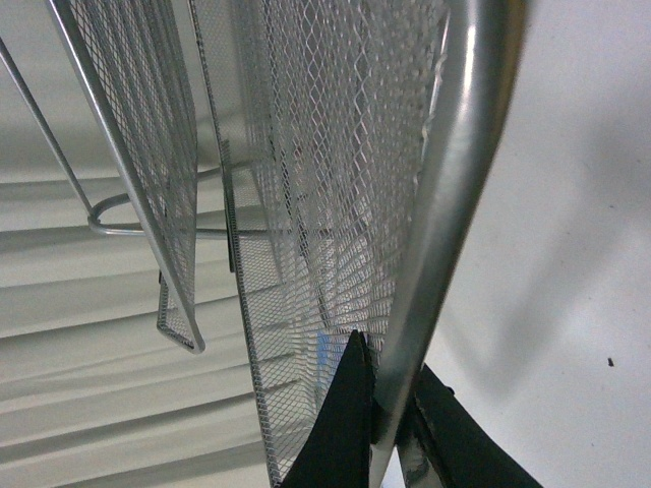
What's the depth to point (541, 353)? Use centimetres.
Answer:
17.4 centimeters
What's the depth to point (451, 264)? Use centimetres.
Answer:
6.1 centimeters
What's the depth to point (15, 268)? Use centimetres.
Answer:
51.4 centimeters
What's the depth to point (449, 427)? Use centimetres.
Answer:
6.8 centimeters
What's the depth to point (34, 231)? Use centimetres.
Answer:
49.4 centimeters
